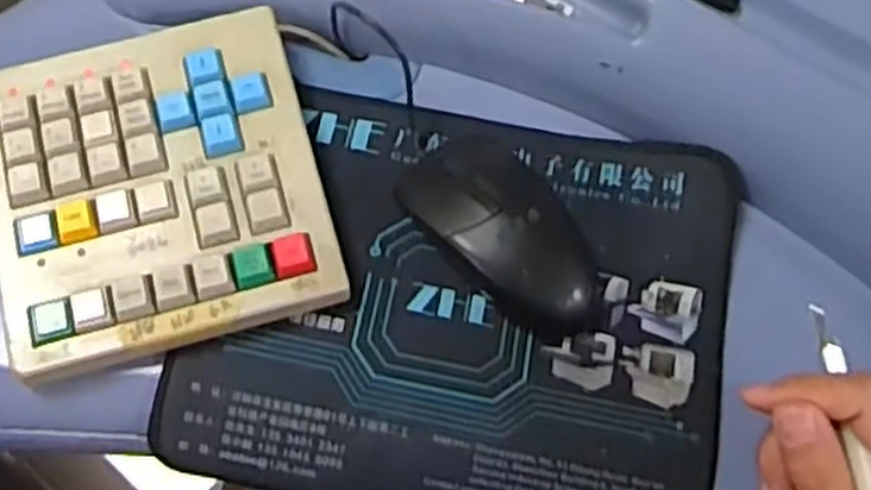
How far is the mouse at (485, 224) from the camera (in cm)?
43.9
